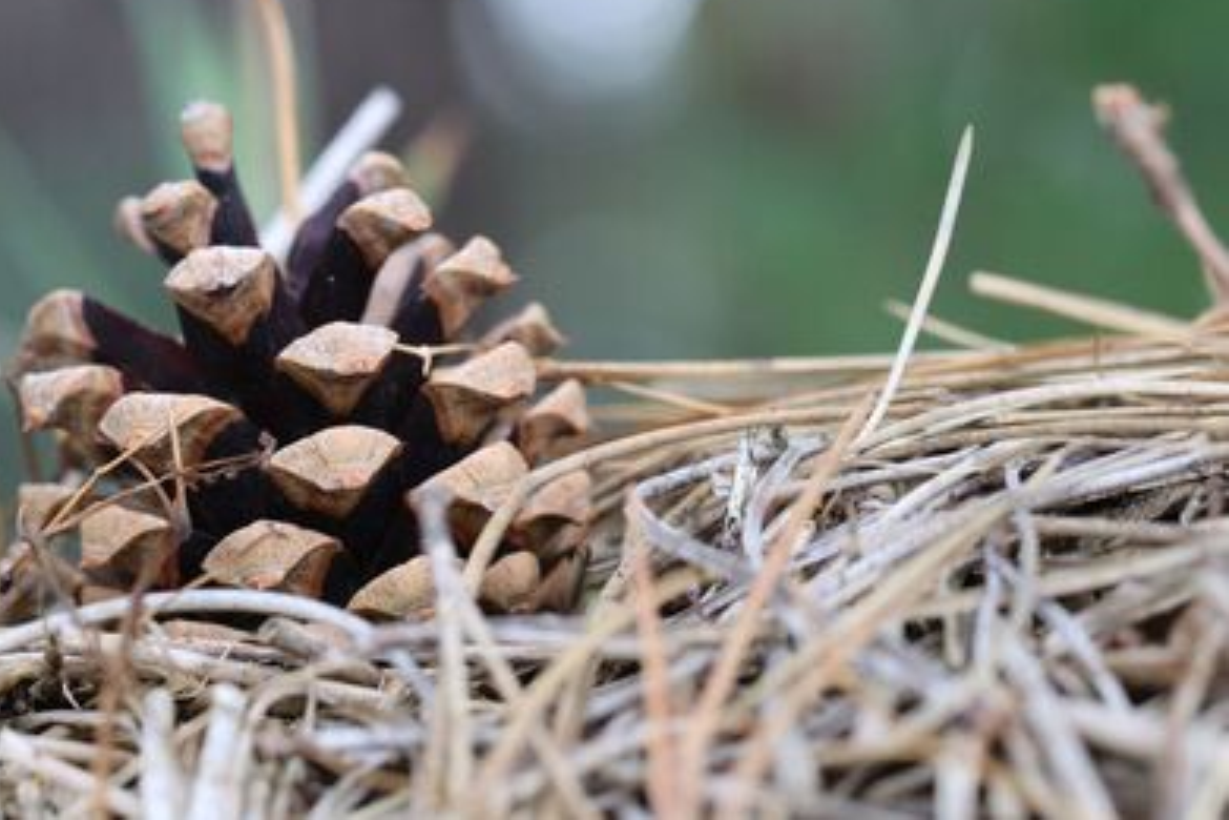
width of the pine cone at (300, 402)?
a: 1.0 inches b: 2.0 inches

b

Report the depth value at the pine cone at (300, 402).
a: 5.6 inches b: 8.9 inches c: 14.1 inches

b

